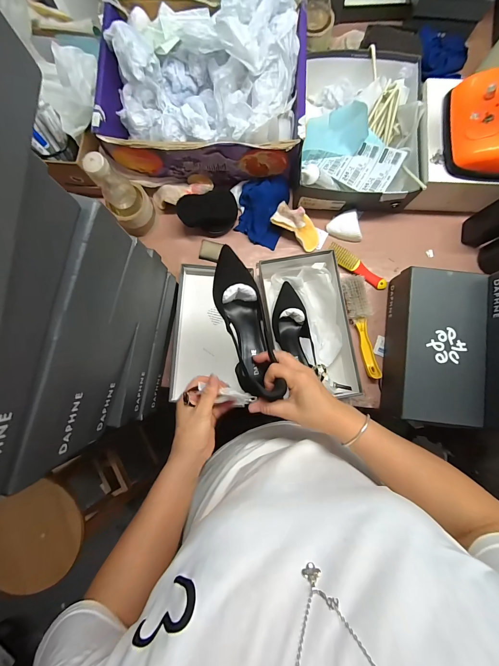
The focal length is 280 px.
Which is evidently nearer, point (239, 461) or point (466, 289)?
point (239, 461)

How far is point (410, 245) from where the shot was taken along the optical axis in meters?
0.67

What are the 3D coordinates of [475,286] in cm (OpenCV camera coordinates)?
(44.6, -9.2, 55.8)

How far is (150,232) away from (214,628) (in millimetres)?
679

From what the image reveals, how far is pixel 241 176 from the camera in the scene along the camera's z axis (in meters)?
0.65

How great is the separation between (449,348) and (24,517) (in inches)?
40.57

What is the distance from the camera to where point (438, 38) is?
0.66 m

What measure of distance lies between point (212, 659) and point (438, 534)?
0.632ft

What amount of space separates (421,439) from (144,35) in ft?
4.06

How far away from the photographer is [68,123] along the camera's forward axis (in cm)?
57.1

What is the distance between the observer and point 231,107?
52.3cm

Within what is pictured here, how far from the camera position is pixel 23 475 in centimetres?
27.6

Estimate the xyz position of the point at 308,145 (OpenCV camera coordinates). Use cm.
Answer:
(14.3, -45.5, 68.6)

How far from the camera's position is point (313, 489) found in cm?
28.7

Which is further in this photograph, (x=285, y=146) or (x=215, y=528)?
(x=285, y=146)

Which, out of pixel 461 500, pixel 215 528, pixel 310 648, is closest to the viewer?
pixel 310 648

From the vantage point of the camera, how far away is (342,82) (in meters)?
0.65

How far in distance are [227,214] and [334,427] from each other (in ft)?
1.66

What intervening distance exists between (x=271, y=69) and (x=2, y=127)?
1.726 feet

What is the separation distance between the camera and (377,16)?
70.7cm

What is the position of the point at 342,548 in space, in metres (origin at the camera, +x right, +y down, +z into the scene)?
(0.073, 0.170, 0.223)

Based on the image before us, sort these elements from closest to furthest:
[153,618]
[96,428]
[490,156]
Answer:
[153,618]
[96,428]
[490,156]

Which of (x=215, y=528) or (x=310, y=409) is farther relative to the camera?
(x=310, y=409)
